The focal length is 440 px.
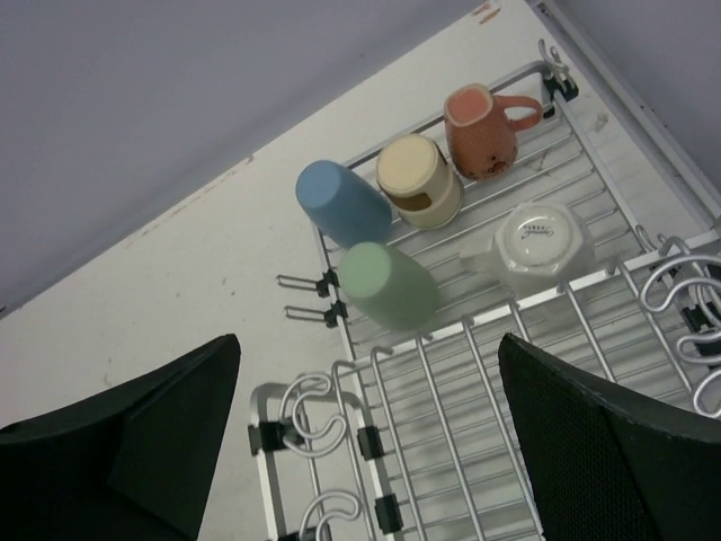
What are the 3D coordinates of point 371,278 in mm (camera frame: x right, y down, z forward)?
(1, 1, 382)

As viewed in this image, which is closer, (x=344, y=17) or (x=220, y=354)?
(x=220, y=354)

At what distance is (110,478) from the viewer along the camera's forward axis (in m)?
0.079

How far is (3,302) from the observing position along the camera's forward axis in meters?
0.863

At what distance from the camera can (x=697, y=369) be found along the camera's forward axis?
39.2 cm

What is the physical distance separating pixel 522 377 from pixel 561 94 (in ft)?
1.392

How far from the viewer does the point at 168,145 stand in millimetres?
653

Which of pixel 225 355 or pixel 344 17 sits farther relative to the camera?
pixel 344 17

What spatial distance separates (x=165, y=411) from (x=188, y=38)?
0.559 meters

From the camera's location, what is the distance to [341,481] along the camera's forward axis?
19.78 inches

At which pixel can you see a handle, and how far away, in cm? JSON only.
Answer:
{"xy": [522, 102], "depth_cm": 41.9}

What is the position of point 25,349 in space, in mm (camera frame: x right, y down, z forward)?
(-631, 133, 802)

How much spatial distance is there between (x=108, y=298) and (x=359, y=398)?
0.533 m

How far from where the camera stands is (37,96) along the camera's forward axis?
0.534 metres

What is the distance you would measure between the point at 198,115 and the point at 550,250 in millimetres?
523

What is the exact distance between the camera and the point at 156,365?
662 mm

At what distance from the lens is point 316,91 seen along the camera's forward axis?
0.646 metres

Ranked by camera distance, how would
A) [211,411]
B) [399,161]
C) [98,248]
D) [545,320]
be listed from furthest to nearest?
1. [98,248]
2. [545,320]
3. [399,161]
4. [211,411]
